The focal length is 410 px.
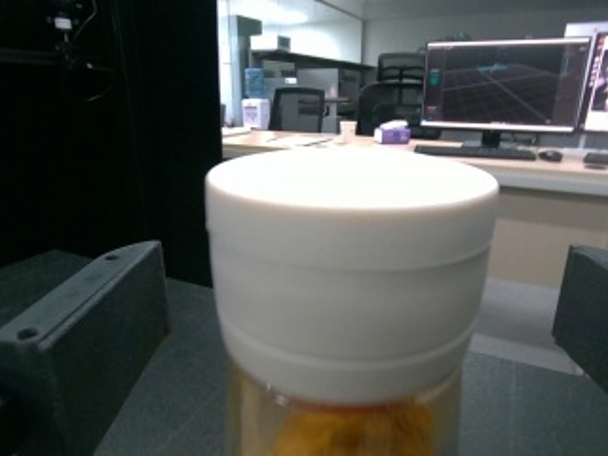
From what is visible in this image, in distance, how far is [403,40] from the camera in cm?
458.0

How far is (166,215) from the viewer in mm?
1449

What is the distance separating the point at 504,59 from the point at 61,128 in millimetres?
1547

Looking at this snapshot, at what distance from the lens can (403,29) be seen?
454.8 cm

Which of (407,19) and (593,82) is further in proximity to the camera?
(407,19)

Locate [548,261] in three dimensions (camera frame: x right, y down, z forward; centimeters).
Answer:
(81.8, 11.1, 134.5)

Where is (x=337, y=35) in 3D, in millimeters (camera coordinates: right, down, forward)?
(392, -2249, 4792)

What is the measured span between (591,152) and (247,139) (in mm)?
1391

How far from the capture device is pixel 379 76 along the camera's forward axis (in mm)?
2218

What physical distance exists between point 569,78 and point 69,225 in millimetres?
1788

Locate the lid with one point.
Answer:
(352, 257)

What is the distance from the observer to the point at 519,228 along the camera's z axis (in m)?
1.343

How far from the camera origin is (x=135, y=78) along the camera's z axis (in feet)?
4.228

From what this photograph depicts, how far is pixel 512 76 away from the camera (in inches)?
60.35

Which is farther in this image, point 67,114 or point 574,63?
point 574,63

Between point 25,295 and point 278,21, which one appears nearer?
point 25,295

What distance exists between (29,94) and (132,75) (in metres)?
0.277

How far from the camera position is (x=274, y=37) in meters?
4.925
